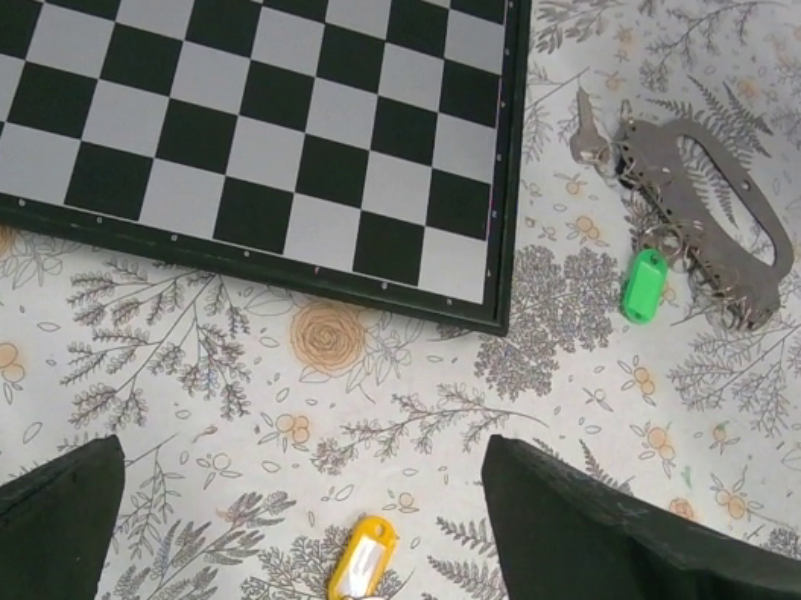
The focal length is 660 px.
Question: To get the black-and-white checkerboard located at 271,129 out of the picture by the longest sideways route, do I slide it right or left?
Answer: right

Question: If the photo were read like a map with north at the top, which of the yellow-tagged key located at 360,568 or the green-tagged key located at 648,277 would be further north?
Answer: the green-tagged key

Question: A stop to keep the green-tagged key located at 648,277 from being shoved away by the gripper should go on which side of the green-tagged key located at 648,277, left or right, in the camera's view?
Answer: right

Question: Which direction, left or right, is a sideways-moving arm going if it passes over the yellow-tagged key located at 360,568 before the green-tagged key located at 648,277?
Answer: right

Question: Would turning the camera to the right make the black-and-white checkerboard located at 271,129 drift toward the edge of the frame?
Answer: yes

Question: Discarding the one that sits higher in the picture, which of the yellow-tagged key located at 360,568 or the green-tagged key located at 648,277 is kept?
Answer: the yellow-tagged key

